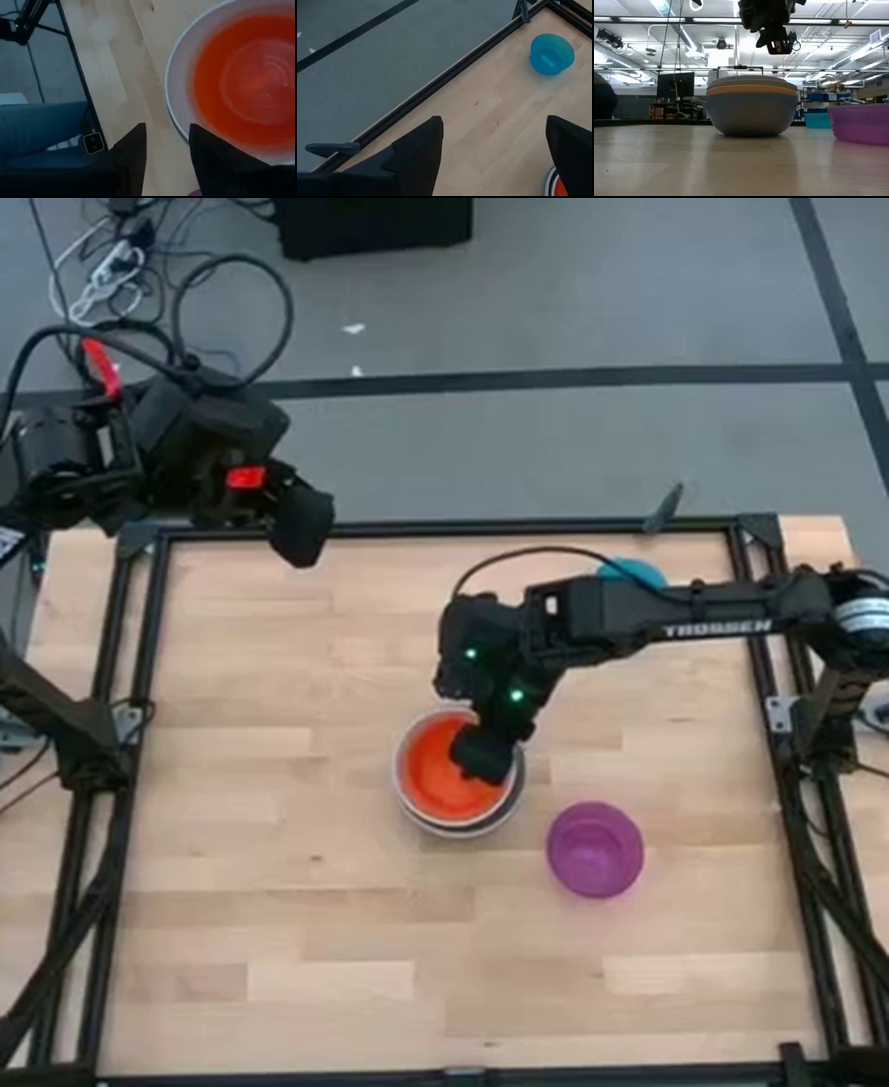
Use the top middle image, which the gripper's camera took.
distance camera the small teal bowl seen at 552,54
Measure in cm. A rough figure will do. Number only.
63

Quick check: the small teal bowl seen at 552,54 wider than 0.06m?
yes

